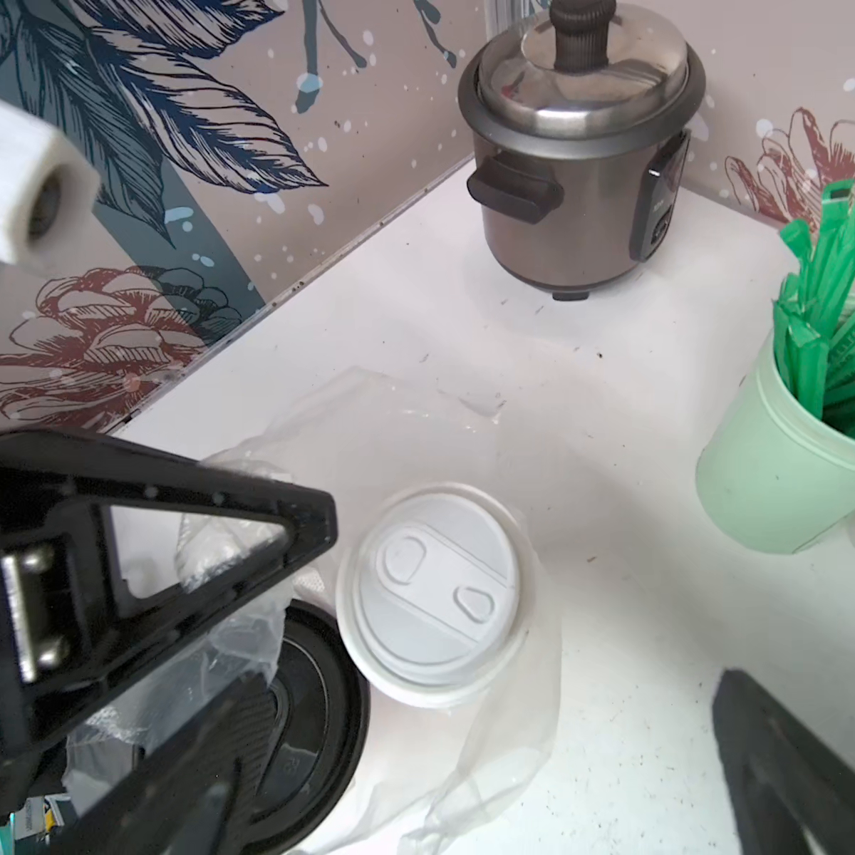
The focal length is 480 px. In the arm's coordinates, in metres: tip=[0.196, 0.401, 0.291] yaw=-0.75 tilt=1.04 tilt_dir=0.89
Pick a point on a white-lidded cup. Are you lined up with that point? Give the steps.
White-lidded cup: at (433, 593)
Going straight down, the gripper lands at: (541, 738)
Offset right in the image ≈ -0.038 m
Offset up in the image ≈ 0.045 m
Image right, in the arm's axes = (cos(yaw), sin(yaw)) = (cos(-0.75), sin(-0.75)) = (0.732, -0.682)
Image up, in the arm's axes = (-sin(yaw), cos(yaw)) = (0.682, 0.732)
Move = offset right × image right + offset up × image up = -0.038 × (0.732, -0.682) + 0.045 × (0.682, 0.732) = (0.003, 0.059) m
New position = tip + move = (0.196, 0.401) + (0.003, 0.059) = (0.199, 0.460) m
Length of the move = √(0.003² + 0.059²) = 0.059 m
Lined up (within 0.02 m)? 0.059 ≥ 0.02, so no
